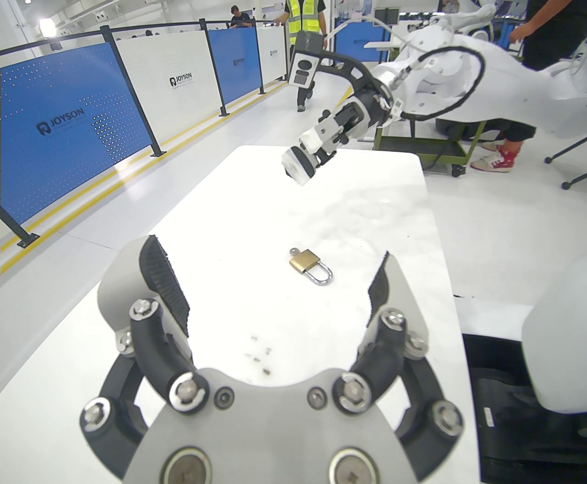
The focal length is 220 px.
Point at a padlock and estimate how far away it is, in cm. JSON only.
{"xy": [302, 261], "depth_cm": 38.0}
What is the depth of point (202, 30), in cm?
253.2
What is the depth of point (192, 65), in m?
2.51
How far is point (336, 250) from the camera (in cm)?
40.5
